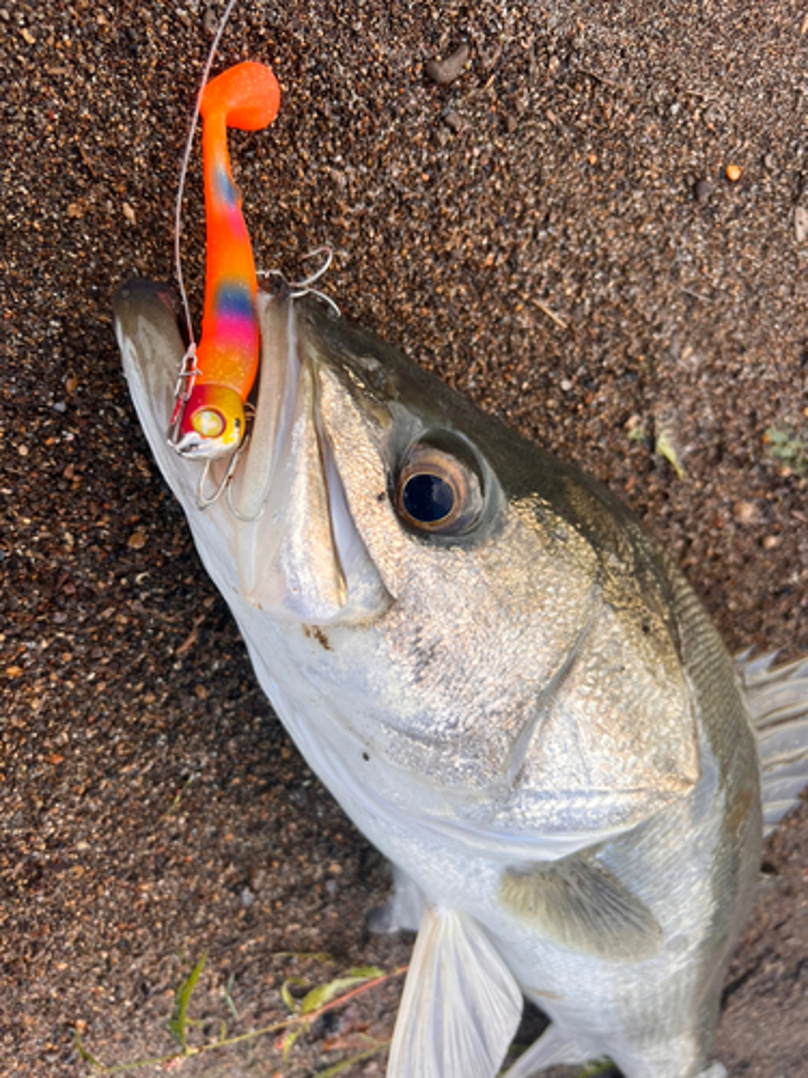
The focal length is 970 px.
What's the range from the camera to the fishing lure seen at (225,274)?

24.5 cm

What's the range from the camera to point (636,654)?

28.5 cm

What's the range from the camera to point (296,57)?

31.9 cm

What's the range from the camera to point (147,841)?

34.1 cm

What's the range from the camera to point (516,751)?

27.5 cm

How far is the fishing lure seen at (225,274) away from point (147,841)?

20.3 cm

